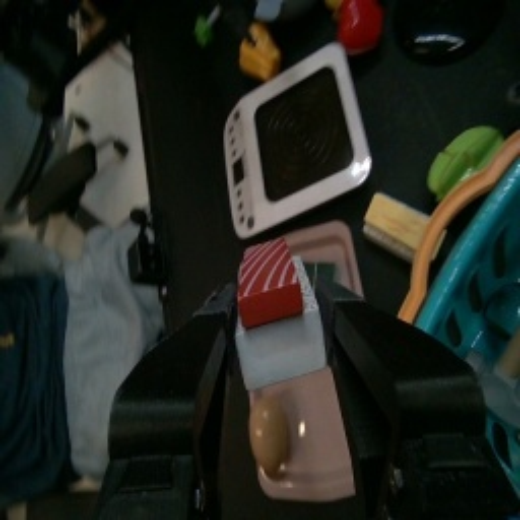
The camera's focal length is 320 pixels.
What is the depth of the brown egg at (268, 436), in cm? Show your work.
True size ≈ 4.2 cm
Edges: (250, 439), (288, 434)
Size in the image = √((288 - 250)² + (439 - 434)²) = 38 px
Distance = focal length · true size / size in the image = 320 · 4.2 / 38 = 35.4 cm
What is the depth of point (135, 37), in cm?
64.1
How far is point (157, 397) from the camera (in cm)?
7.3
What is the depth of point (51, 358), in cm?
61.5
